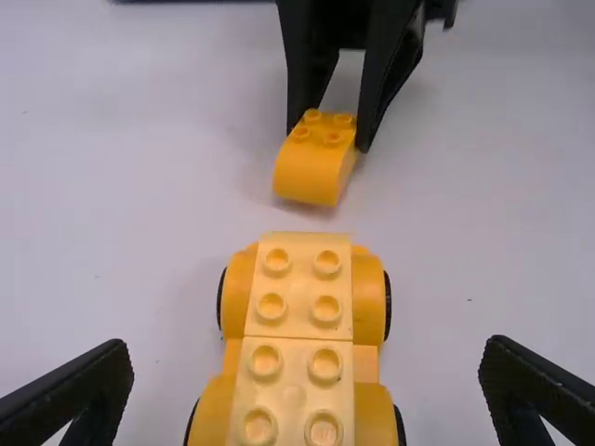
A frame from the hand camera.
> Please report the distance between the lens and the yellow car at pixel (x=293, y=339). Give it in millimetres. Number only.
103
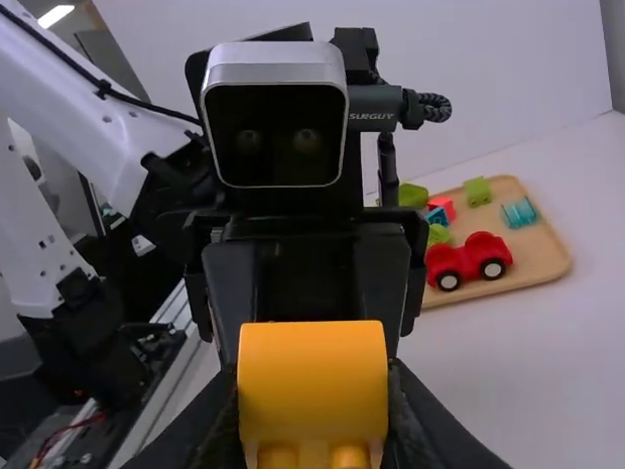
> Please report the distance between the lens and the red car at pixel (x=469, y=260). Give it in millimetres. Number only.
443
